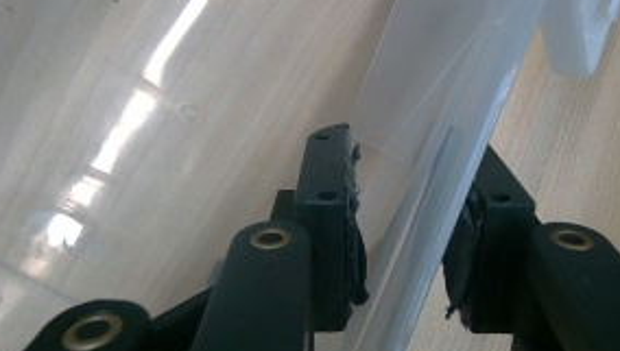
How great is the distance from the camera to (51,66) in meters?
0.18

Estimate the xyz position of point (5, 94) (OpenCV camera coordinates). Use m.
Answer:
(-0.104, -0.028, 0.173)

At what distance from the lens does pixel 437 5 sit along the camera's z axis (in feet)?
0.25

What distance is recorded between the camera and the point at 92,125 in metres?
0.17

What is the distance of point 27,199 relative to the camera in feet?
0.54

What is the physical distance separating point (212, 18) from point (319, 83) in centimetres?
4.8

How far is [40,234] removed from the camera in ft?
0.53

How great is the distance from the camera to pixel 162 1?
0.18 metres

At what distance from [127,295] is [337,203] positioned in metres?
0.11

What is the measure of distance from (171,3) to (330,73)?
0.216 ft

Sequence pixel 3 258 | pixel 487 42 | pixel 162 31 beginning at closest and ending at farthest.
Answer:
pixel 487 42, pixel 3 258, pixel 162 31

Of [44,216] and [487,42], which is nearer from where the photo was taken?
[487,42]

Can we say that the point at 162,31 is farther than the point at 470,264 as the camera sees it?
Yes

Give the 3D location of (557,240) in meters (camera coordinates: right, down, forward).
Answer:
(0.039, 0.010, 0.070)

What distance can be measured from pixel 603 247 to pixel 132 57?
0.538 ft

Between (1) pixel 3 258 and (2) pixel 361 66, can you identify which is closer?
(1) pixel 3 258

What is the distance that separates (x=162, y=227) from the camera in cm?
16.4

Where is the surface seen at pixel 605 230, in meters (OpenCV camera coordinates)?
(0.114, 0.021, 0.171)

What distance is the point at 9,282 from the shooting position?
0.16 metres

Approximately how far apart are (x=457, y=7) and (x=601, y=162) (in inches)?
5.54

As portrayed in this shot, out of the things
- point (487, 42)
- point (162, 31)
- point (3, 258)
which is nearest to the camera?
point (487, 42)

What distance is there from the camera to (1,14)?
18.0 centimetres

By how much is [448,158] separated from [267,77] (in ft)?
0.40
